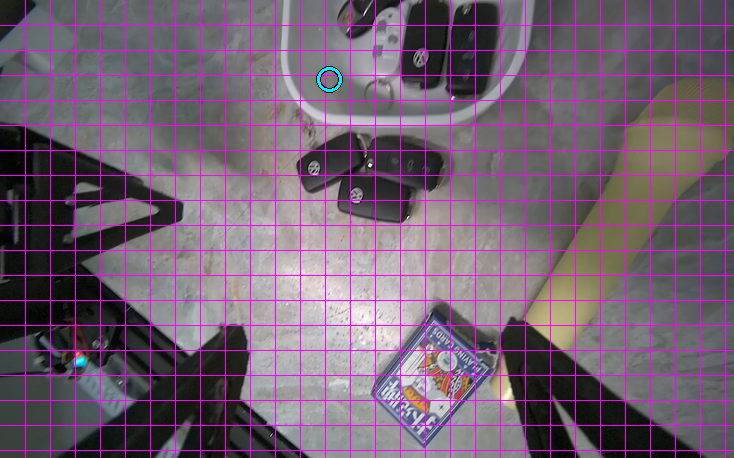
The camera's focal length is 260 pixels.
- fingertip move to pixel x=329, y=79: Left by 41 mm, up by 96 mm and forward by 222 mm
